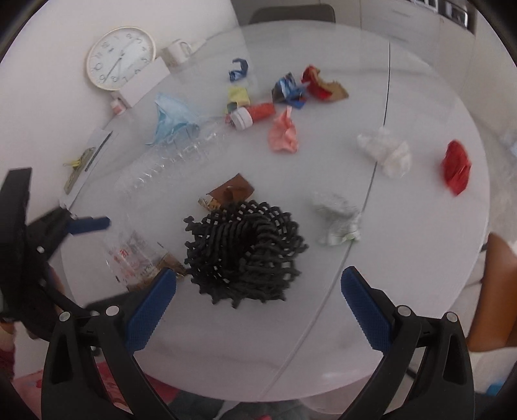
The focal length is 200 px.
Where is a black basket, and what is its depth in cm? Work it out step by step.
Position in the image: (246, 252)
Edge pixels: (238, 201), (253, 299)
Apparent size = sqrt((253 - 238)^2 + (299 - 201)^2) = 99 px
Real size: about 8.8 cm
Distance = focal length * real size / apparent size = 200 * 8.8 / 99 = 17.8 cm
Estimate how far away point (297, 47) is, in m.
0.414
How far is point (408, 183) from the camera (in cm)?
19.7
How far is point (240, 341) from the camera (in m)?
0.175
